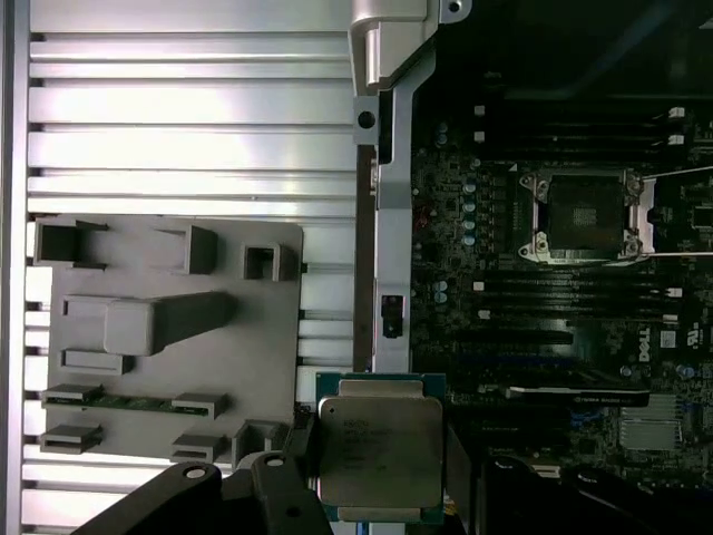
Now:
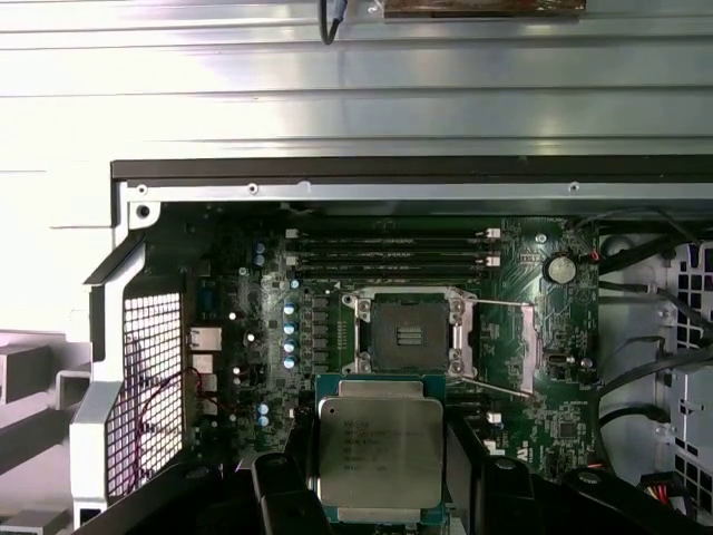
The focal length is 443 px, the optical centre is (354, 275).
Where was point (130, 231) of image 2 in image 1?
[439, 26]
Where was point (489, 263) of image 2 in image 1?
[672, 142]
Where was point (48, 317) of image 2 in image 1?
[210, 202]
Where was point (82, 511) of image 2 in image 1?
[384, 299]
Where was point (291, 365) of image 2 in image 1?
[472, 242]
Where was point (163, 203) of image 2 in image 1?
[473, 0]
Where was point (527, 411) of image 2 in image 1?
[700, 292]
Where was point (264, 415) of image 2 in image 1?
[443, 291]
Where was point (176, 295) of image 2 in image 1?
hidden
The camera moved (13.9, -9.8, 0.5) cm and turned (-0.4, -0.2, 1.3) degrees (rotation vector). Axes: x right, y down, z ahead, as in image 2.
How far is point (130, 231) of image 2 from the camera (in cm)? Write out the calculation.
In image 1: (439, 26)
Lens distortion: small
With the camera's turn undone = (439, 26) rotated by (0.4, 0.2, -1.3) degrees = (435, 20)
Disparity in x = 435 - 130 = 305 px
Pixels from centre = 435 - 354 = 81 px
Depth = (focal length * move right - pixels from centre * move ahead) / disparity = (443 * 13.9 - 81 * 0.5) / 305 = (6157.7 - 40.5) / 305 = 6117.2 / 305 = 20.1 cm
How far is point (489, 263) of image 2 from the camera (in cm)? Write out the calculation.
In image 1: (672, 142)
Lens distortion: small
With the camera's turn undone = (672, 142) rotated by (0.4, 0.2, -1.3) degrees = (672, 131)
Disparity in x = 672 - 489 = 183 px
Pixels from centre = 672 - 354 = 318 px
Depth = (focal length * move right - pixels from centre * move ahead) / disparity = (443 * 13.9 - 318 * 0.5) / 183 = (6157.7 - 159) / 183 = 5998.7 / 183 = 32.8 cm
